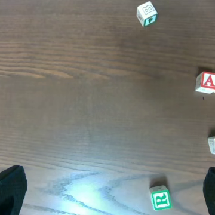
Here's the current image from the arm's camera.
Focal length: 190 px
Query: how far to the cube at (210, 82) from the fingertips
Result: 31.3 cm
